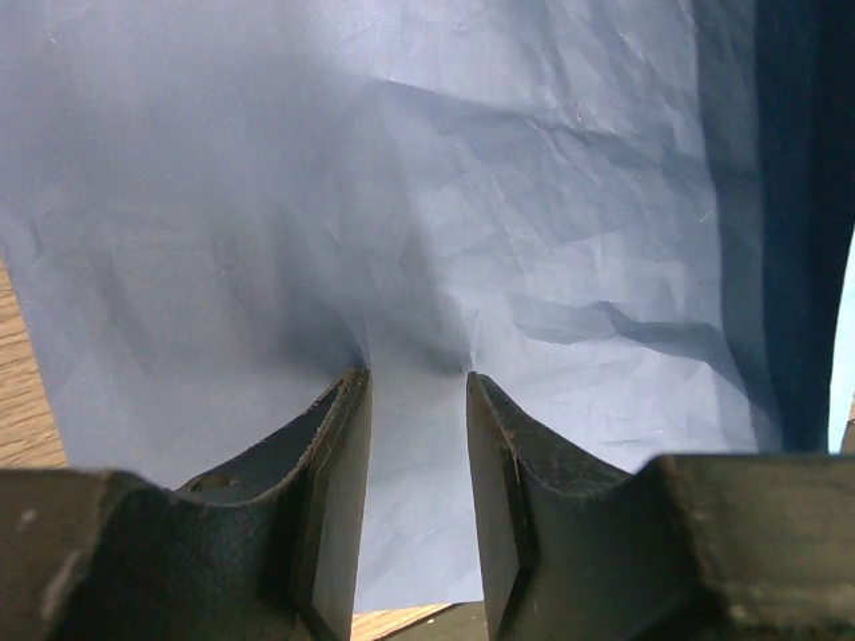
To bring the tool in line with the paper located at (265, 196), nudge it left.
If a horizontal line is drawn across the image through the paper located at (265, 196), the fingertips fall below it.
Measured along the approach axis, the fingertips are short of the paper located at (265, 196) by 3.0 cm.
